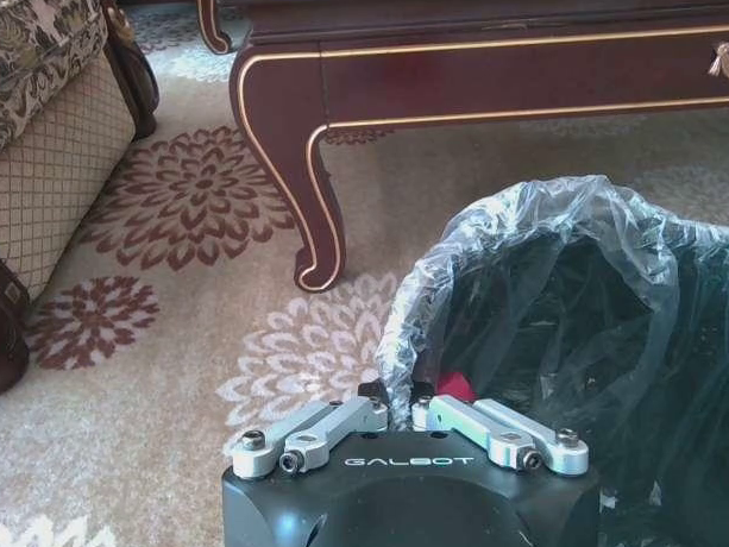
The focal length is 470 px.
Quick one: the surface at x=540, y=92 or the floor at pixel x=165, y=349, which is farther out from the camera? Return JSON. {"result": "floor at pixel x=165, y=349"}
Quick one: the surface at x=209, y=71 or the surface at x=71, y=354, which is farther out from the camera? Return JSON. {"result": "surface at x=209, y=71"}
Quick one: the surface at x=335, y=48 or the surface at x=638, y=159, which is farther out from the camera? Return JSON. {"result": "surface at x=638, y=159"}
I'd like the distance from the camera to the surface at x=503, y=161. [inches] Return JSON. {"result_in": 45.2}
